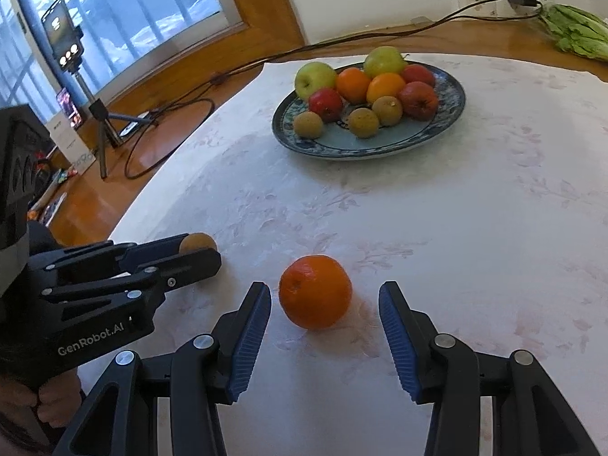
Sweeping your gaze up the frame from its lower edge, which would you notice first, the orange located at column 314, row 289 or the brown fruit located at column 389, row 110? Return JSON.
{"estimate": "the orange"}
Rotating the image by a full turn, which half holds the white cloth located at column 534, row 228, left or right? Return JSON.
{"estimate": "right"}
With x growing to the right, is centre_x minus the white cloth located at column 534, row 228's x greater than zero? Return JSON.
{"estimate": "no"}
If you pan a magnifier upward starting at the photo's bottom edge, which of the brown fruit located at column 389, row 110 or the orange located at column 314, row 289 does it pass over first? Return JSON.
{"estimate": "the orange"}
